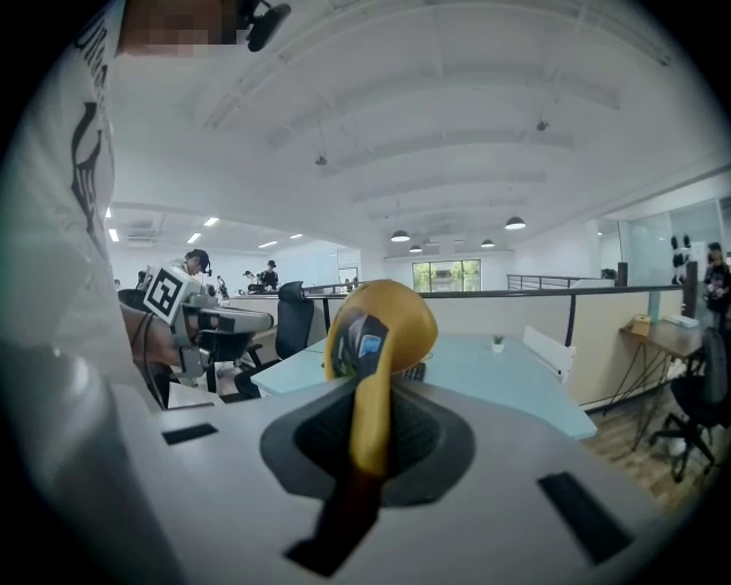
If I'm looking through this camera, how far away is the point at (458, 272)?
approx. 6.28 m
which is nearer, the point at (441, 237) or the point at (370, 161)
the point at (370, 161)
Determine whether the point at (414, 241) is located at a distance greater than 4 m from the camera. (Y/N)
Y
how far away is the point at (441, 174) from the camera in this shot
approx. 3.62 m
